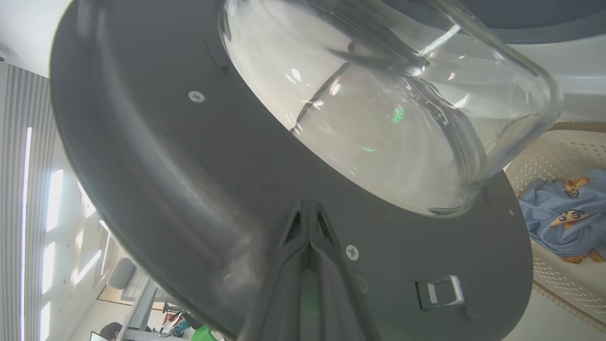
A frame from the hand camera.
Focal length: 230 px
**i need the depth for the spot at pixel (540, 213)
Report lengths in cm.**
36.2 centimeters

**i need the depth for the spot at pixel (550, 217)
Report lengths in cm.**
35.8 centimeters

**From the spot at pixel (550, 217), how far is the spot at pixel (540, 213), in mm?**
15 millimeters

